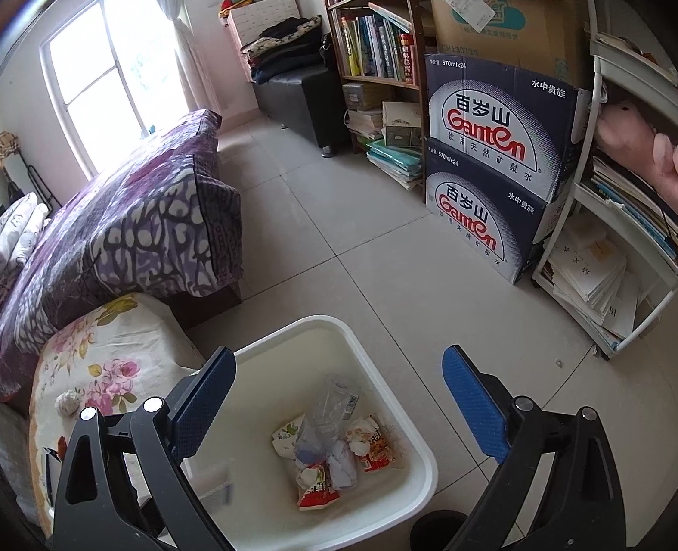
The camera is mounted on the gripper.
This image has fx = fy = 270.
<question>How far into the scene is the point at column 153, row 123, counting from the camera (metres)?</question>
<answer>Around 1.696 m.</answer>
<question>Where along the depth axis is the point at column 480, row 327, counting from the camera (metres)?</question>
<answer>Around 0.511 m.</answer>
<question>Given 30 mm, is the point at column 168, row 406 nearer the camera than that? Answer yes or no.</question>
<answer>No.</answer>
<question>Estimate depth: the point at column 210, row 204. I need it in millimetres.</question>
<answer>Around 476 mm.</answer>
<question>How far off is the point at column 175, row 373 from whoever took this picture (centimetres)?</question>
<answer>Around 27.5 cm.</answer>
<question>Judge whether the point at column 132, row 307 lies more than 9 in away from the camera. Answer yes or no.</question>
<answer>Yes.</answer>
